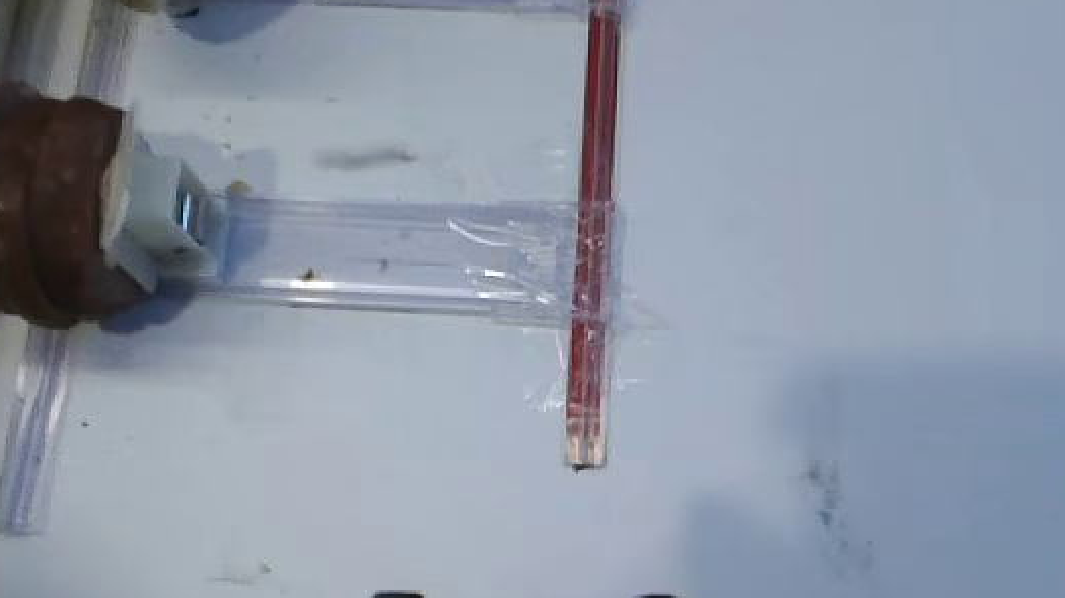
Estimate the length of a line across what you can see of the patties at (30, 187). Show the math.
True span ≈ 6.6 cm
Opposite edges: (23, 84), (41, 327)
Span in pixels = sqrt((41 - 23)^2 + (327 - 84)^2) = 244 px
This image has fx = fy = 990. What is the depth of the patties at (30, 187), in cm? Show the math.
Depth = focal length * true span / span in pixels = 990 * 6.6 / 244 = 26.8 cm
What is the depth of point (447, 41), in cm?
33.2
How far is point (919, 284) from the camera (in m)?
0.307
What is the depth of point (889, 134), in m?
0.320
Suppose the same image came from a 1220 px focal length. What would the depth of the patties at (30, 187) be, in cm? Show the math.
Depth = focal length * true span / span in pixels = 1220 * 6.6 / 244 = 33.0 cm
